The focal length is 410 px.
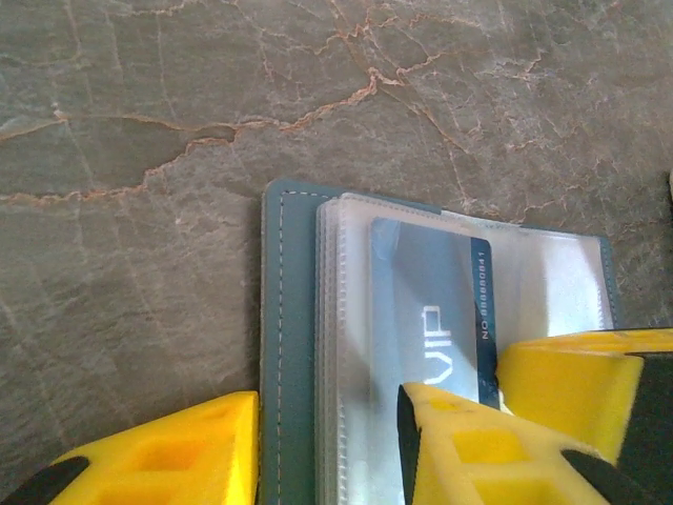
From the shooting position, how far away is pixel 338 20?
0.419 feet

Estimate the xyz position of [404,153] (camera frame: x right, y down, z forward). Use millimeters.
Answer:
(23, -32, 133)

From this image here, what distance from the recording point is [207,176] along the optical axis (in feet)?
0.323

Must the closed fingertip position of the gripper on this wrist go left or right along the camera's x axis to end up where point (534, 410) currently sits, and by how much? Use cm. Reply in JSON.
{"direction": "right", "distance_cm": 5.3}

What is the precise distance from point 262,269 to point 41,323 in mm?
46

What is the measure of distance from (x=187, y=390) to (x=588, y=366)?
0.093 meters

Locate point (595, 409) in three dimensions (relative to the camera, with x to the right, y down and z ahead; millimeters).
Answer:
(61, 36, 95)

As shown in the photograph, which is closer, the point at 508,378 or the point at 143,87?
the point at 143,87

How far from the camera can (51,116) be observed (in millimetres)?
83

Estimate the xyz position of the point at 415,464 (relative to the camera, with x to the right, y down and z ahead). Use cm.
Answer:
(1.5, 3.7, 7.1)

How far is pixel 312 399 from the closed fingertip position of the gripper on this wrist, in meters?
0.006

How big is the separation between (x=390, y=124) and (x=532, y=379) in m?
0.086

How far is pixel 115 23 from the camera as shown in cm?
9.3

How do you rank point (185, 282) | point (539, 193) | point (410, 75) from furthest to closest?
point (539, 193), point (410, 75), point (185, 282)

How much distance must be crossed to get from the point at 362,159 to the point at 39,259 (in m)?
0.085

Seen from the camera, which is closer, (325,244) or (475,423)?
(475,423)

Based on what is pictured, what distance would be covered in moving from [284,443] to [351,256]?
46 mm

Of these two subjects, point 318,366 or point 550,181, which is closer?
point 318,366

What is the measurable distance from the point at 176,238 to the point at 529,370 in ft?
0.323

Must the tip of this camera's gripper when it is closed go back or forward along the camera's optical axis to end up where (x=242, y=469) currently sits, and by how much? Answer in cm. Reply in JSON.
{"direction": "back", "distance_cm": 2.4}

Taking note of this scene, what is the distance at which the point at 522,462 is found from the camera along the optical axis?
0.061 meters

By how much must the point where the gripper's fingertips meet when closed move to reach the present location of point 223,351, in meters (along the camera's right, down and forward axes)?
(-0.026, -0.012, 0.000)

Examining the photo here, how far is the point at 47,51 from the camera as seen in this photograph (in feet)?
0.279

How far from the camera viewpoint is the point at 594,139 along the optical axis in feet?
0.661

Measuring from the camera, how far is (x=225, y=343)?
9.4 centimetres

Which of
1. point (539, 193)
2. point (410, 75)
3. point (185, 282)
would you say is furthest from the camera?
point (539, 193)

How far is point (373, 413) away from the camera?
0.317 ft
